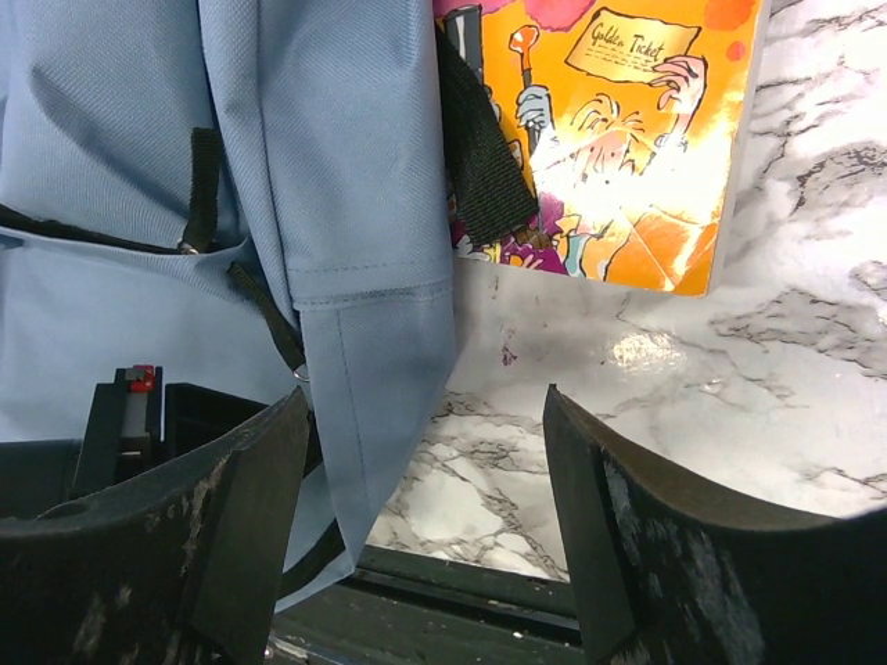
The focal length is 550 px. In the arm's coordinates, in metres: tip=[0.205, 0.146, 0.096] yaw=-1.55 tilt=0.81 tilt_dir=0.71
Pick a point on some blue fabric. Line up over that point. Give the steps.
Blue fabric: at (319, 90)
Where the gripper would land: (549, 334)
Offset right in the image ≈ -0.061 m
Offset up in the image ≈ 0.089 m
Image right, in the arm's axes = (cos(yaw), sin(yaw)) = (cos(-1.55), sin(-1.55)) = (0.021, -1.000)
Image up, in the arm's axes = (-sin(yaw), cos(yaw)) = (1.000, 0.021)
Move = offset right * image right + offset up * image up = -0.061 * (0.021, -1.000) + 0.089 * (1.000, 0.021) = (0.088, 0.063) m
New position = tip + move = (0.205, 0.146) + (0.088, 0.063) = (0.293, 0.209) m
Distance to move = sqrt(0.088^2 + 0.063^2) = 0.108 m
Lined up to begin with (within 0.02 m)? 0.108 >= 0.02, so no
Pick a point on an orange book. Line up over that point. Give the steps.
Orange book: at (620, 97)
Where the gripper would land: (549, 334)
Offset right in the image ≈ 0.029 m
Offset up in the image ≈ 0.083 m
Image right, in the arm's axes = (cos(yaw), sin(yaw)) = (cos(-1.55), sin(-1.55)) = (0.021, -1.000)
Image up, in the arm's axes = (-sin(yaw), cos(yaw)) = (1.000, 0.021)
Move = offset right * image right + offset up * image up = 0.029 * (0.021, -1.000) + 0.083 * (1.000, 0.021) = (0.084, -0.027) m
New position = tip + move = (0.205, 0.146) + (0.084, -0.027) = (0.289, 0.119) m
Distance to move = sqrt(0.084^2 + (-0.027)^2) = 0.088 m
Lined up to begin with (within 0.02 m)? 0.088 >= 0.02, so no
